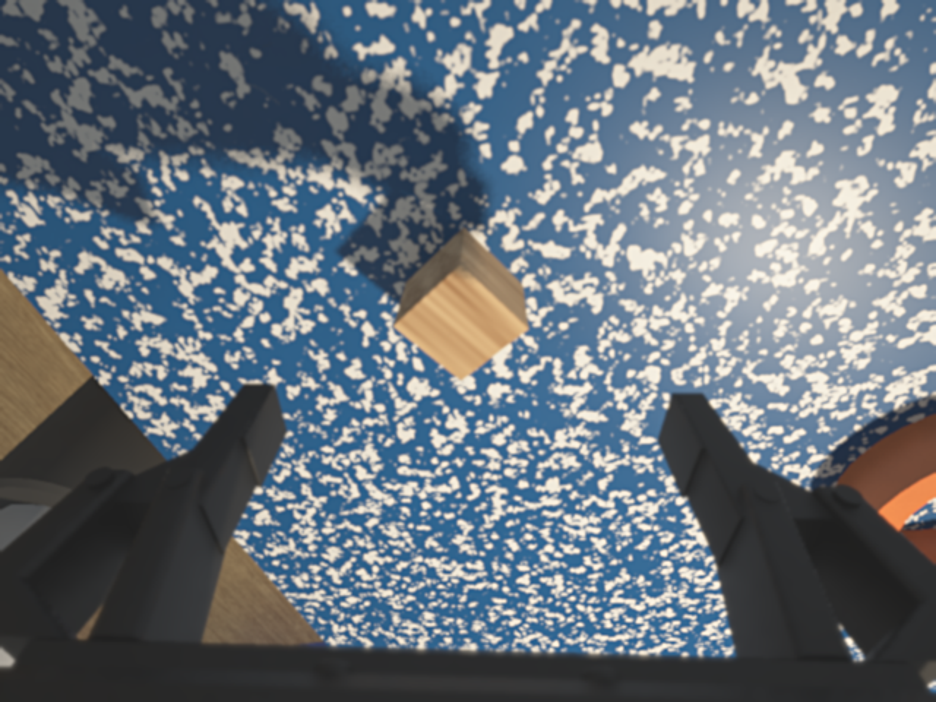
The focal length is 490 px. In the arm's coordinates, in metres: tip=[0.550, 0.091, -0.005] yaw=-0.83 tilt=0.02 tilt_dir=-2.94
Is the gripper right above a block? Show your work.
Block: pixel (462, 306)
Spot straight below the gripper: (475, 327)
Offset right in the picture ≈ -0.004 m
Offset up in the picture ≈ 0.008 m
Picture right, in the arm's axes = (cos(yaw), sin(yaw)) = (cos(-0.83), sin(-0.83)) = (0.675, -0.738)
Picture up, in the arm's axes = (-sin(yaw), cos(yaw)) = (0.738, 0.675)
Move = offset right · picture right + offset up · picture up = -0.004 · (0.675, -0.738) + 0.008 · (0.738, 0.675) = (0.003, 0.008) m
Goal = tip + move = (0.550, 0.091) + (0.003, 0.008) = (0.553, 0.099) m
Distance to move = √(0.003² + 0.008²) = 0.009 m
Lined up (within 0.02 m)? 0.009 < 0.02, so yes
